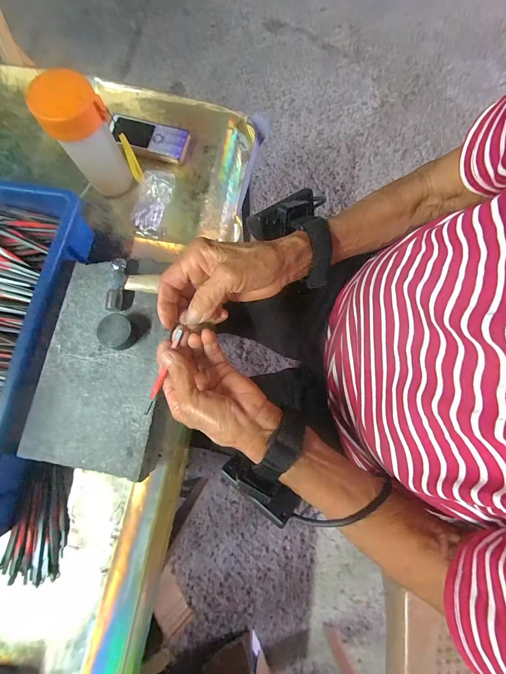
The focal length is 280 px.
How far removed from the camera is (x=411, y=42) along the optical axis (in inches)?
48.63

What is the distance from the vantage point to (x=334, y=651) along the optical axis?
735 mm

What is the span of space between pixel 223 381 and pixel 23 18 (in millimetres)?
1566

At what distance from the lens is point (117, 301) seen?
324 mm

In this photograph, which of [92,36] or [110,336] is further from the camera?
[92,36]

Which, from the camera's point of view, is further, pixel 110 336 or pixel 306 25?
pixel 306 25

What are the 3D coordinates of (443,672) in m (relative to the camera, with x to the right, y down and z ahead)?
(0.277, 0.488, 0.412)

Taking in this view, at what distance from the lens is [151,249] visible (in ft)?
1.360

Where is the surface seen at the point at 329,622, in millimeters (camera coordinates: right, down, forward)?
(204, 762, 755)

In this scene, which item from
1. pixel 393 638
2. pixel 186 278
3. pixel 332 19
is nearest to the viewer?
pixel 186 278

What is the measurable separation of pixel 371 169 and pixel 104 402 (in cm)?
120.5

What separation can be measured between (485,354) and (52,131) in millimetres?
453

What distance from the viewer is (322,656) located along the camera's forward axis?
731mm

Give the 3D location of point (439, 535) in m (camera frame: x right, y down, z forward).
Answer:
(0.147, 0.157, 0.223)

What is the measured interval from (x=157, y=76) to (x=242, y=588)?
1805 millimetres

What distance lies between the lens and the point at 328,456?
23.8 centimetres

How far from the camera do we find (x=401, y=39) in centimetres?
123.1

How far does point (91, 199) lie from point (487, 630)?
1.974ft

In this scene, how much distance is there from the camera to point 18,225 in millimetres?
365

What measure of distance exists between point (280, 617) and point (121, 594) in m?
0.662

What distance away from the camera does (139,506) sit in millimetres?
342

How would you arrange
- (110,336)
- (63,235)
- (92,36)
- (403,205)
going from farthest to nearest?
(92,36) → (63,235) → (110,336) → (403,205)
